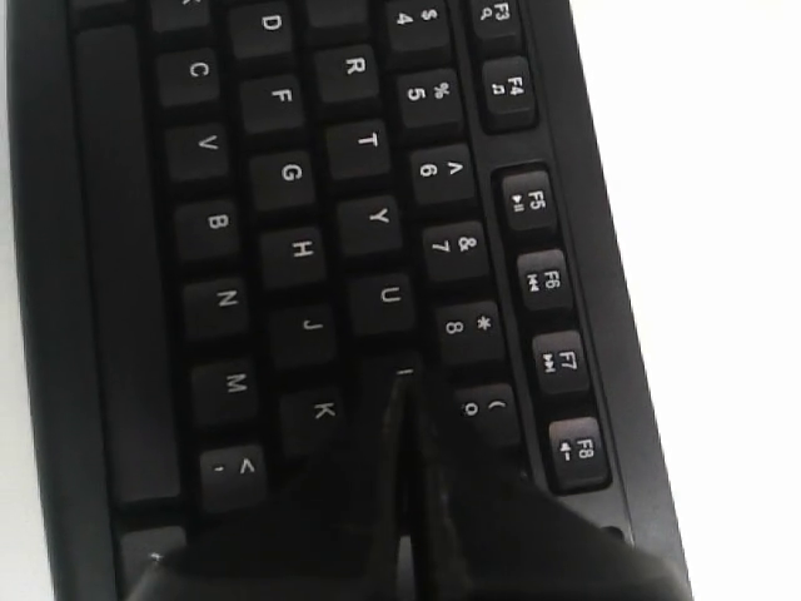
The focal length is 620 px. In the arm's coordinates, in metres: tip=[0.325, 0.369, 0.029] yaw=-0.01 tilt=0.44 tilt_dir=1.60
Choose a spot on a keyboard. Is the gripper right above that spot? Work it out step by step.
Keyboard: at (290, 175)
Where the gripper would land: (406, 431)
Offset right in the picture ≈ -0.029 m
Offset up in the picture ≈ 0.060 m
Picture right, in the arm's axes = (cos(yaw), sin(yaw)) = (cos(-0.01), sin(-0.01)) = (1.000, -0.010)
Picture up, in the arm's axes = (-sin(yaw), cos(yaw)) = (0.010, 1.000)
Move = offset right × picture right + offset up × picture up = -0.029 × (1.000, -0.010) + 0.060 × (0.010, 1.000) = (-0.028, 0.060) m
Target = tip + move = (0.325, 0.369) + (-0.028, 0.060) = (0.297, 0.429) m
Distance to move = √((-0.028)² + 0.060²) = 0.066 m
Lined up (within 0.02 m)? 0.066 ≥ 0.02, so no
